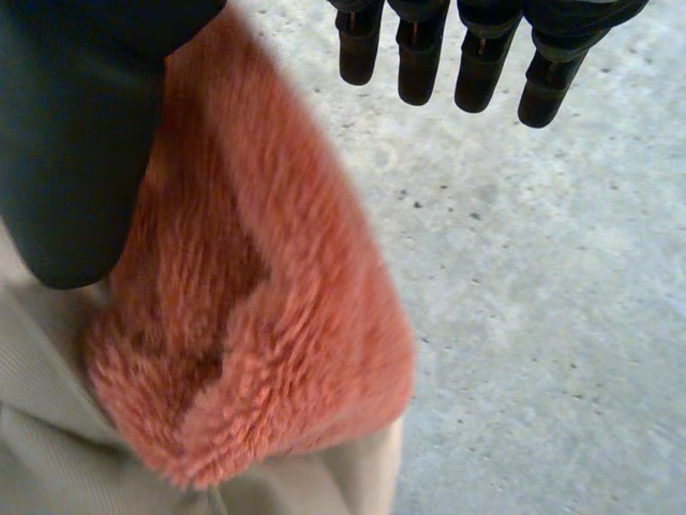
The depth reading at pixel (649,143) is 0.52 meters.
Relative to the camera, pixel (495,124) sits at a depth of 0.53 meters.
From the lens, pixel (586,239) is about 0.53 meters away.
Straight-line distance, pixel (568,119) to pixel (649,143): 0.10 meters.
